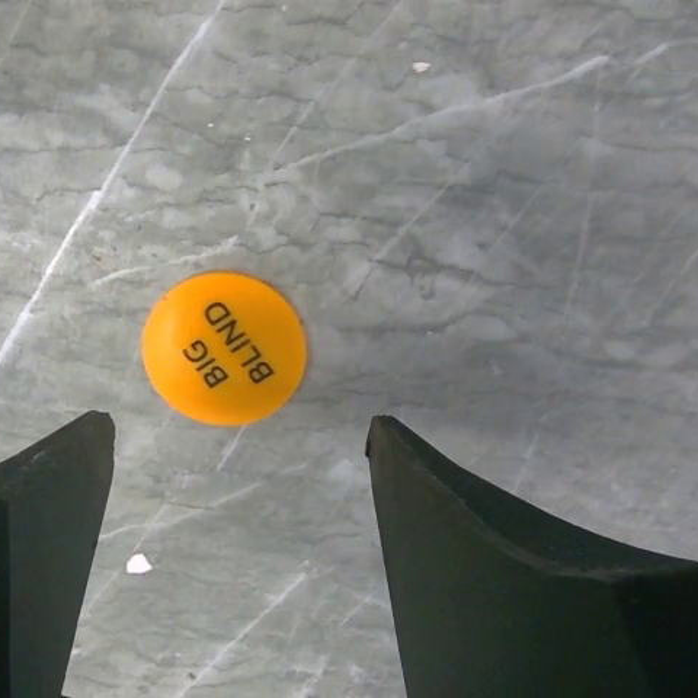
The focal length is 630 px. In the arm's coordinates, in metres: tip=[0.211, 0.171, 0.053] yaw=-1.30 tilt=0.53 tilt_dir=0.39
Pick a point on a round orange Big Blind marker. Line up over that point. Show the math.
Round orange Big Blind marker: pixel (221, 330)
Spot straight below the gripper: (253, 360)
Offset right in the image ≈ -0.009 m
Offset up in the image ≈ 0.010 m
Image right, in the arm's axes = (cos(yaw), sin(yaw)) = (cos(-1.30), sin(-1.30)) = (0.267, -0.964)
Image up, in the arm's axes = (-sin(yaw), cos(yaw)) = (0.964, 0.267)
Move = offset right * image right + offset up * image up = -0.009 * (0.267, -0.964) + 0.010 * (0.964, 0.267) = (0.007, 0.011) m
Goal = tip + move = (0.211, 0.171) + (0.007, 0.011) = (0.218, 0.182) m
Distance to move = sqrt(0.007^2 + 0.011^2) = 0.013 m
Lined up already (within 0.02 m)? 0.013 < 0.02, so yes
